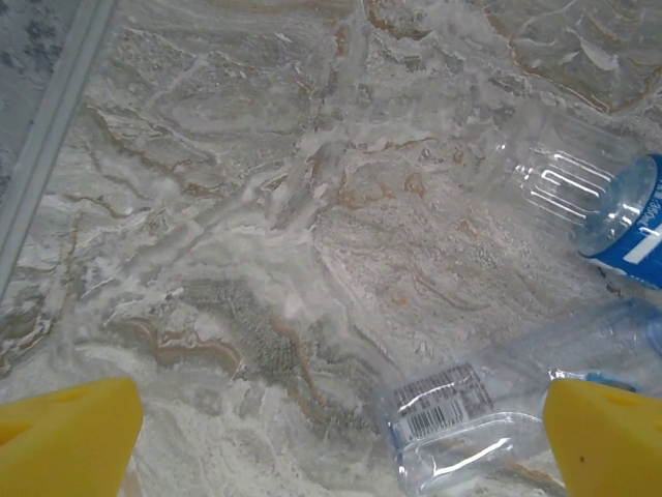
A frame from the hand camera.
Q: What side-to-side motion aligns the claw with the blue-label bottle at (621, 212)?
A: right 14.8 centimetres
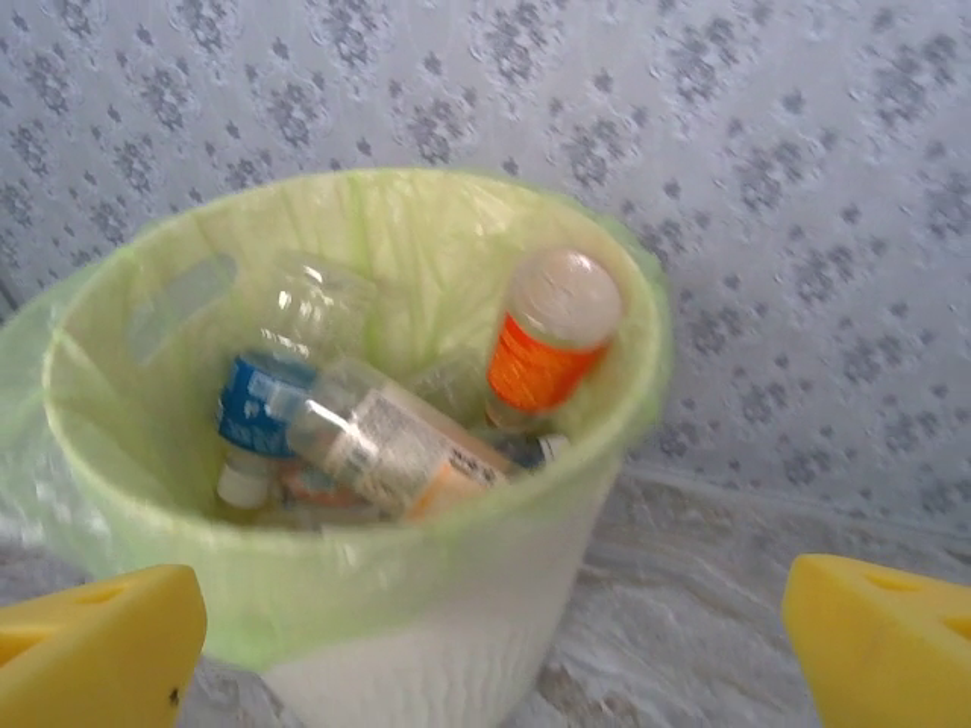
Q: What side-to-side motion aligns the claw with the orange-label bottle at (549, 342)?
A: right 2.8 centimetres
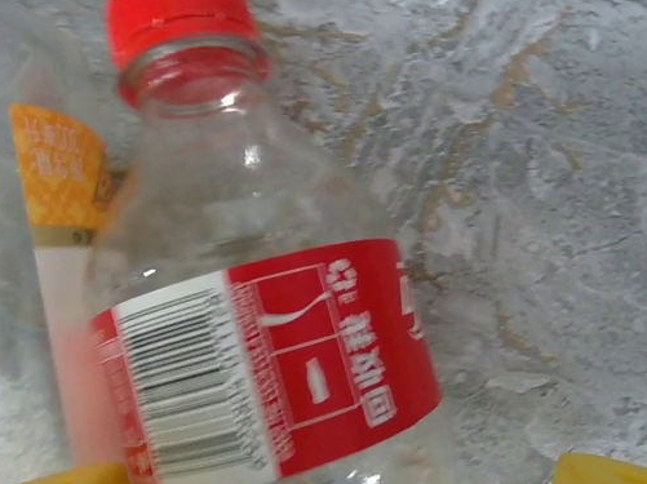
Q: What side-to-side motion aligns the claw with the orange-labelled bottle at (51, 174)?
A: left 6.1 centimetres
